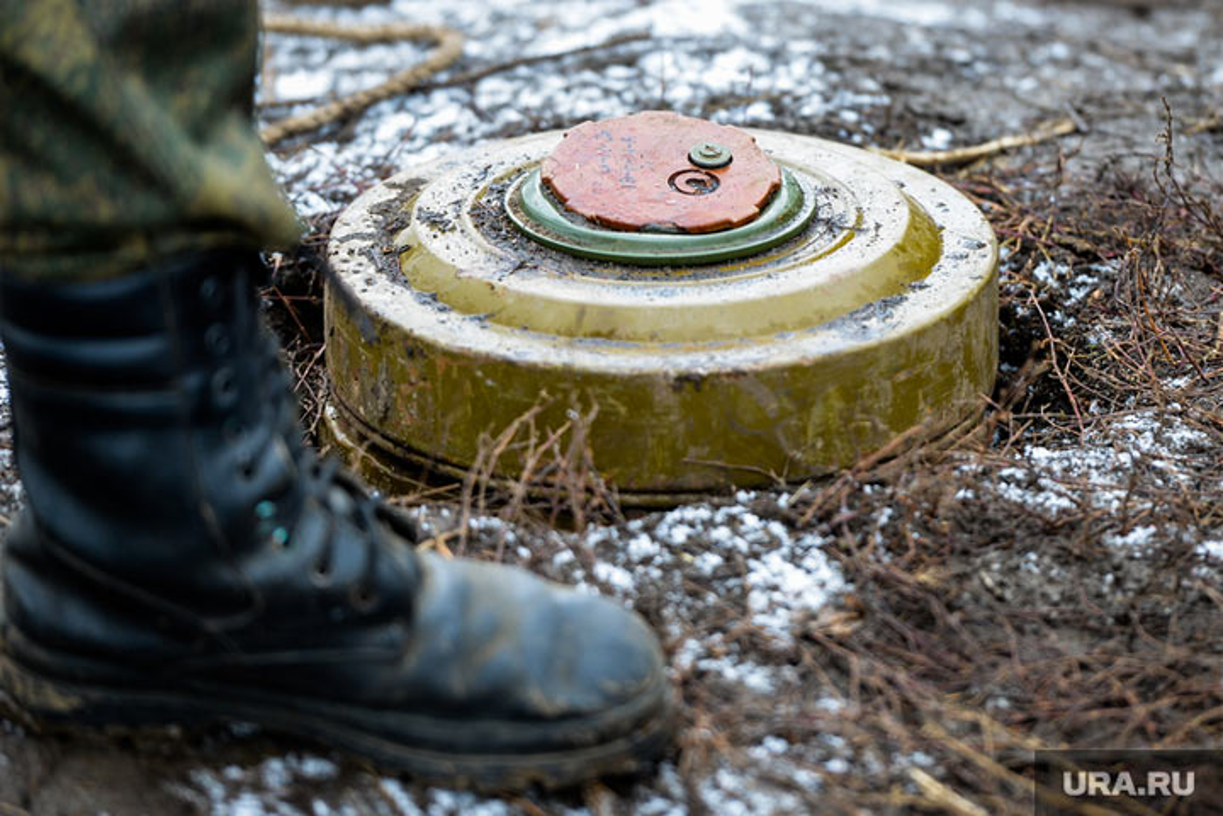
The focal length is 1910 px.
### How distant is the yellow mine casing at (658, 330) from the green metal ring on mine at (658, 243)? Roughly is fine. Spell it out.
Fifty-three millimetres

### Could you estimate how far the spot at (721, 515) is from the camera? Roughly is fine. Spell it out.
Eight hundred sixty-nine millimetres

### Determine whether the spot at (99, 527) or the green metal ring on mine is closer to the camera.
The spot at (99, 527)

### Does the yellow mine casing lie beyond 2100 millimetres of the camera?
No

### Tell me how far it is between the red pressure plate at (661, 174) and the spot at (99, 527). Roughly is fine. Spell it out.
Three hundred sixty millimetres

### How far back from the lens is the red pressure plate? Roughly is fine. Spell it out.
Nine hundred forty-seven millimetres

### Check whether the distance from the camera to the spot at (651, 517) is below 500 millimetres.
No

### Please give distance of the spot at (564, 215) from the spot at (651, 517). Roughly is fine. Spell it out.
One hundred sixty-seven millimetres

